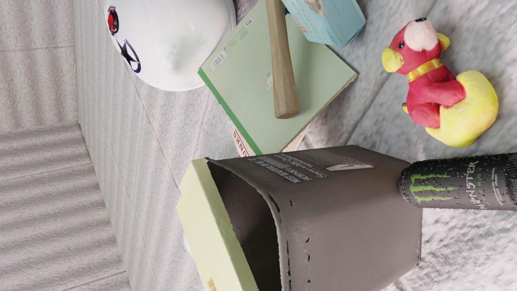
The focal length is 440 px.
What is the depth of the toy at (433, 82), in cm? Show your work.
Edges: (393, 38), (483, 132)
Physical size ≈ 13.6 cm
Size in pixels = √((483 − 393)² + (132 − 38)²) = 130 px
Distance = focal length × physical size / size in pixels = 440 × 13.6 / 130 = 46.0 cm
